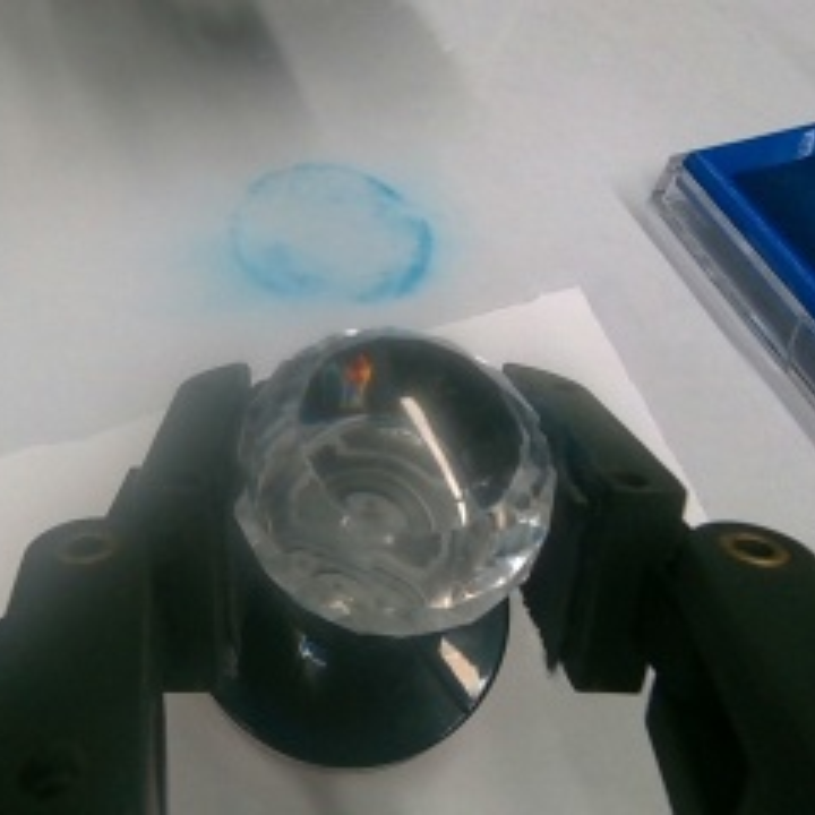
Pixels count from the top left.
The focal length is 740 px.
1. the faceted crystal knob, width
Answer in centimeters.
3.7 centimetres
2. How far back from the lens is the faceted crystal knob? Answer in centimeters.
8.2 centimetres
